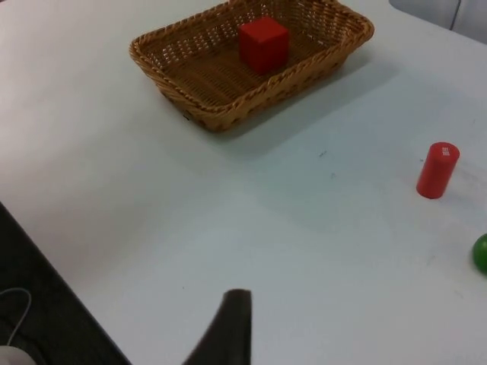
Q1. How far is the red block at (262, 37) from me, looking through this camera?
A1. The depth is 60.2 centimetres.

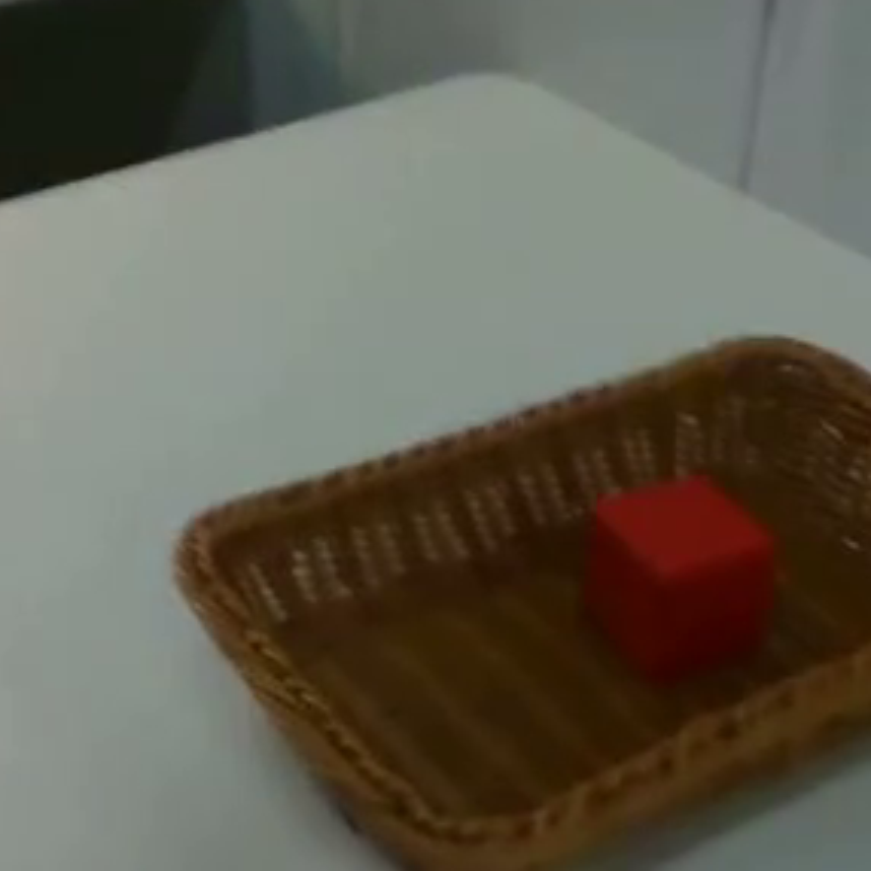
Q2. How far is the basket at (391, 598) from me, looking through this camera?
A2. The depth is 68.9 centimetres.

